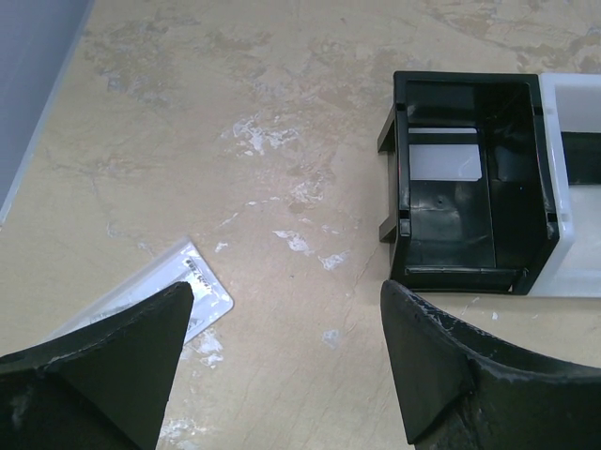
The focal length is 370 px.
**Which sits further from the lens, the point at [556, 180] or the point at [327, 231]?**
the point at [327, 231]

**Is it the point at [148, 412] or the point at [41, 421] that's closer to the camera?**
the point at [41, 421]

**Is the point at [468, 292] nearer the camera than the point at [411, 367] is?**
no

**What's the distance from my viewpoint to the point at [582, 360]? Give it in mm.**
323mm

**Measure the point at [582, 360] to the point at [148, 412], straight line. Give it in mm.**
372mm

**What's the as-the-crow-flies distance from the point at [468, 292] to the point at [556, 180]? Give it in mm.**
121mm

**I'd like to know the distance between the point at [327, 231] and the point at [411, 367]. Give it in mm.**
248mm

